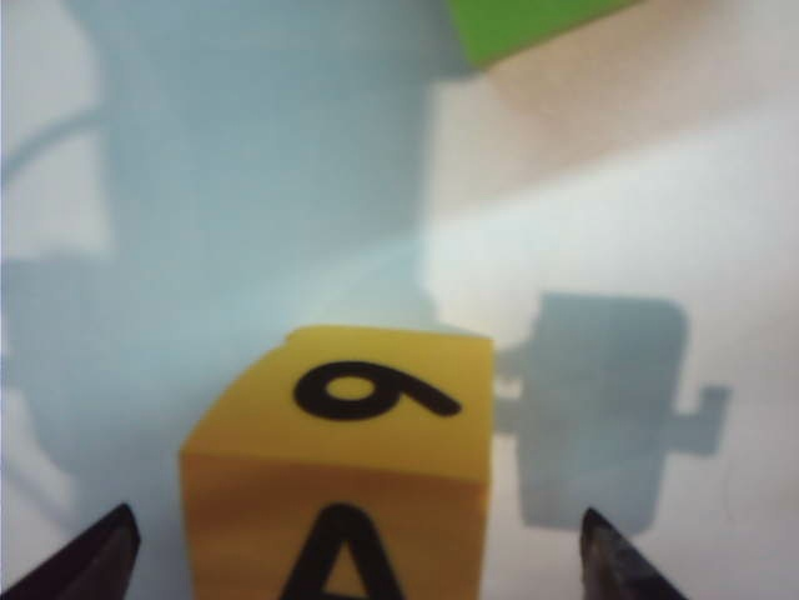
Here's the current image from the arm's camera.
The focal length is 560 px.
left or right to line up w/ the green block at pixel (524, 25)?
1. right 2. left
1. right
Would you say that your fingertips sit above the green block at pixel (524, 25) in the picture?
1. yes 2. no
2. no
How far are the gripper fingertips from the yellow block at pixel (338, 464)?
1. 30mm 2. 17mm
2. 17mm
